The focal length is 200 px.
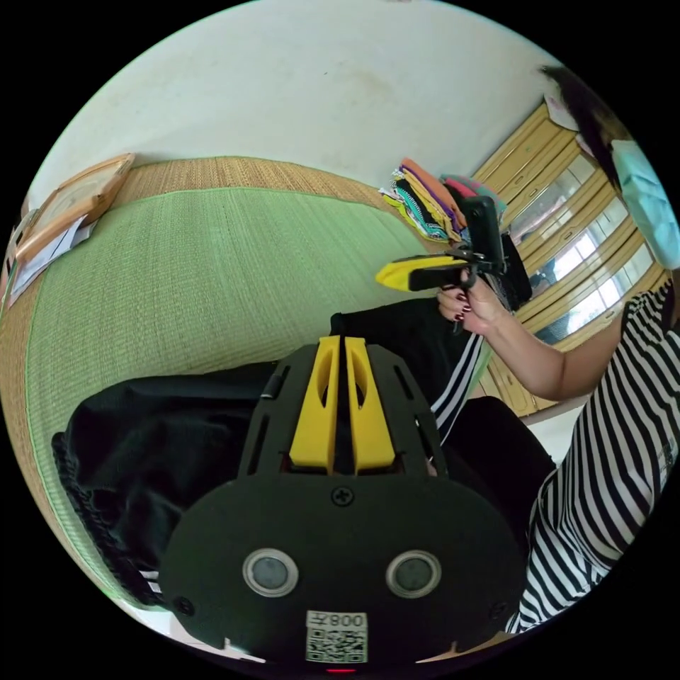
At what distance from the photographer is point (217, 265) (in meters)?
0.27

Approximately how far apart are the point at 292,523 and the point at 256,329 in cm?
25.7

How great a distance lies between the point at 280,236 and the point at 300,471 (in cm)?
41.8

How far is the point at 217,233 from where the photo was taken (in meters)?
0.29

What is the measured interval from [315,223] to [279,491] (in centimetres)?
52.2

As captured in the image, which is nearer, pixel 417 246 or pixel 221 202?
pixel 221 202

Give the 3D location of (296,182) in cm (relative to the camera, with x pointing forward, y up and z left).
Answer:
(49.9, 52.9, 14.6)

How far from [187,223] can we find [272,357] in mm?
319

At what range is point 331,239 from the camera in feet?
1.42

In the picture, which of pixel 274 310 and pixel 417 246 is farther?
pixel 417 246

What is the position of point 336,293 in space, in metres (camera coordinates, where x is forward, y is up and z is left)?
(0.365, 0.101, 0.011)

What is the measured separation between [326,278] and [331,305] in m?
0.07

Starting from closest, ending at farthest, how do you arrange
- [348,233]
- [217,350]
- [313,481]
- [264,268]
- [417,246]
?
1. [313,481]
2. [217,350]
3. [264,268]
4. [348,233]
5. [417,246]

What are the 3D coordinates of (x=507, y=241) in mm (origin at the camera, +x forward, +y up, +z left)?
(782, 588, -921)

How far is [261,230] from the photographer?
0.34 meters

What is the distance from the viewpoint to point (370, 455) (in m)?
0.06

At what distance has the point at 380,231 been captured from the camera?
1.909 ft

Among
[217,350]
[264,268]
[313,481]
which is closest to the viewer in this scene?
[313,481]

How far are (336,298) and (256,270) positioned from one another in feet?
0.49

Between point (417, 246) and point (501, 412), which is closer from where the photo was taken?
point (501, 412)

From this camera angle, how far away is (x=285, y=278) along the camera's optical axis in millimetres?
321

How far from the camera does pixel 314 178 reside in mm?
570

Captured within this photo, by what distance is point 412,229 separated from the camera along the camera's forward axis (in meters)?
0.77
